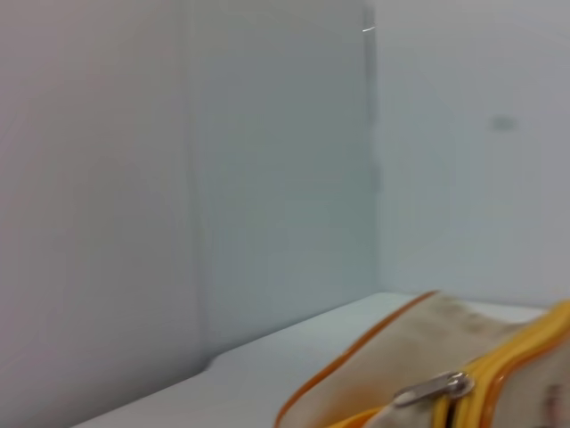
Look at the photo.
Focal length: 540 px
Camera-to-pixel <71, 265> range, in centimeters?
45.9 cm

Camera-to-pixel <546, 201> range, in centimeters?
70.7 cm

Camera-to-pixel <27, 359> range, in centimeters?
43.1 cm

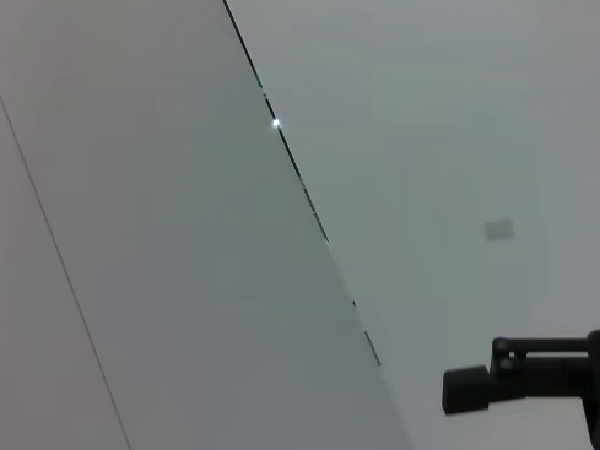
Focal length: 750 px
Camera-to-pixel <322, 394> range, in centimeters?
73.8 cm

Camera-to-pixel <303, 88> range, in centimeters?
84.4 cm

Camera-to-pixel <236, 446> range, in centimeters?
62.0 cm

